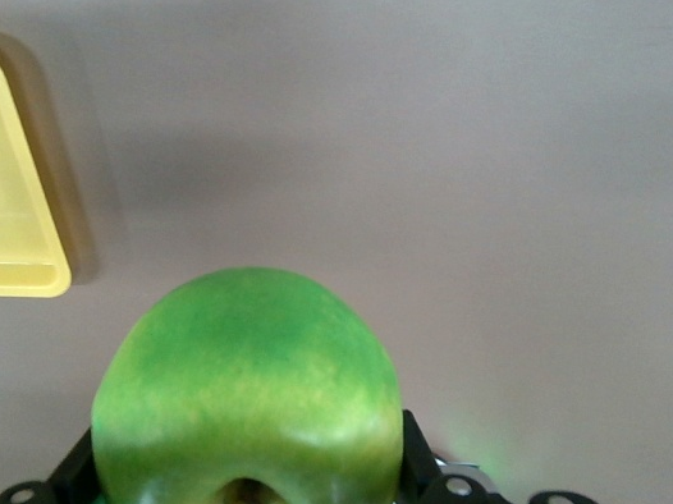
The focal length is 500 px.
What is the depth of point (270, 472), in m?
0.104
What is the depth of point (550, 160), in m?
0.423
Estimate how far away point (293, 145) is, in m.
0.440
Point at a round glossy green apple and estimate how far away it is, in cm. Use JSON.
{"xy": [247, 409], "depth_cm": 10.2}
